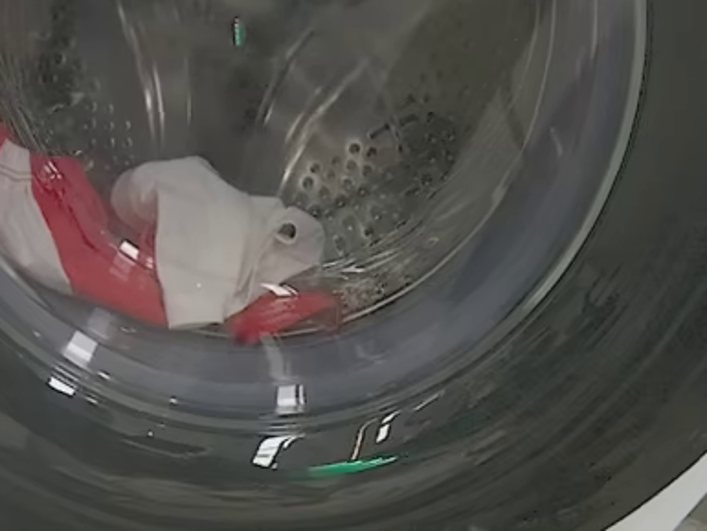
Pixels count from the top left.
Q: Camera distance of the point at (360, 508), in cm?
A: 38.6
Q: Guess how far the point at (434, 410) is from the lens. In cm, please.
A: 39.2
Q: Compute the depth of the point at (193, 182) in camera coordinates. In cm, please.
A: 46.0
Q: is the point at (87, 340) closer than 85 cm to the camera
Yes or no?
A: yes
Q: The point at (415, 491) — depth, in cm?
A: 38.6
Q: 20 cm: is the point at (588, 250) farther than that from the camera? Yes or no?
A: yes
